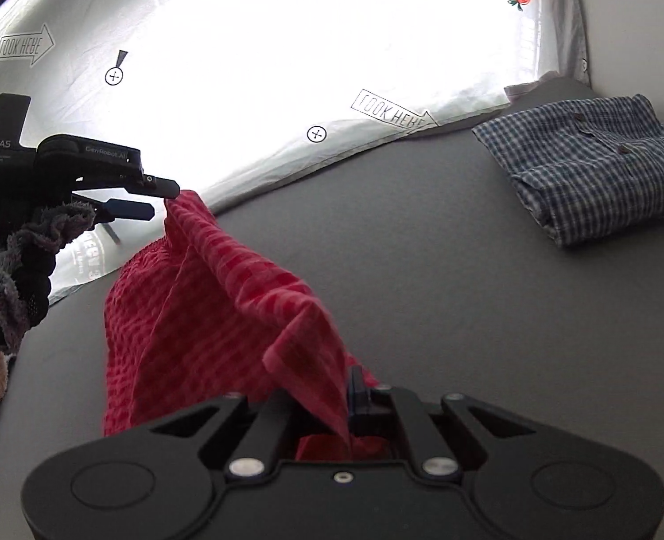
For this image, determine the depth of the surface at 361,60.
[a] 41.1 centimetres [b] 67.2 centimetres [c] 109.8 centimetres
a
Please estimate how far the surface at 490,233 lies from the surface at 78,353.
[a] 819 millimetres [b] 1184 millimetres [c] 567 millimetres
c
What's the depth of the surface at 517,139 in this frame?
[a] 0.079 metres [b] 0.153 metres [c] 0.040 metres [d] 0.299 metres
d
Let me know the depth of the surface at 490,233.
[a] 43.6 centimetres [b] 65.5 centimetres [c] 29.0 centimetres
c
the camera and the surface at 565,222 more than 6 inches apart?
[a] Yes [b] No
a
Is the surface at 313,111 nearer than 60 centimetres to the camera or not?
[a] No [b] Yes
b
